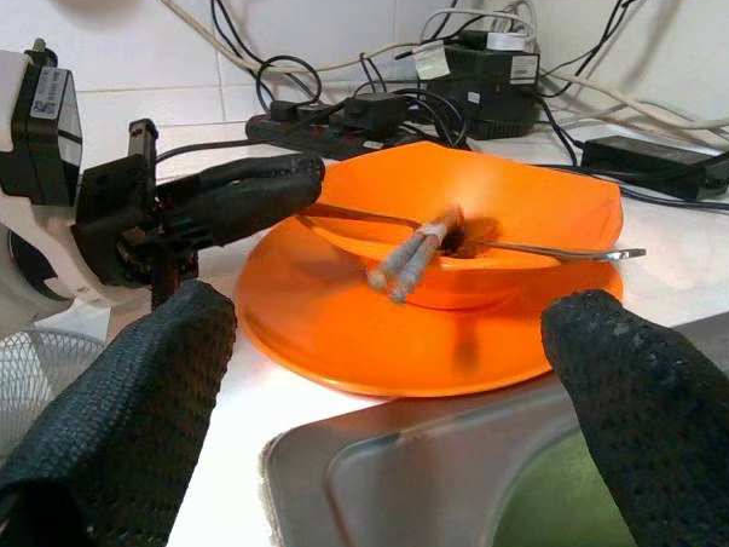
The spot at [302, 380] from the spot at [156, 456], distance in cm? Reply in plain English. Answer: The vector from the spot at [302, 380] to the spot at [156, 456] has a length of 17 centimetres.
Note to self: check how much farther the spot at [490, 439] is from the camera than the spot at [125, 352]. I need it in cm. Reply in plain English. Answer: With the spot at [125, 352] set to zero depth, the spot at [490, 439] sits at 13 centimetres.
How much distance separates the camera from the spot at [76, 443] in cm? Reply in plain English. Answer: Seen from the camera, the spot at [76, 443] lies at a depth of 6 centimetres.
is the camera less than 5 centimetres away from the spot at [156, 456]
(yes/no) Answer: no
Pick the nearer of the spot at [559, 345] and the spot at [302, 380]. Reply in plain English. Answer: Between the spot at [559, 345] and the spot at [302, 380], the lens is nearest to the spot at [559, 345].
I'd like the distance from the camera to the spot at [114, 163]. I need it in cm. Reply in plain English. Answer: The estimated depth of the spot at [114, 163] from the camera is 22 centimetres.
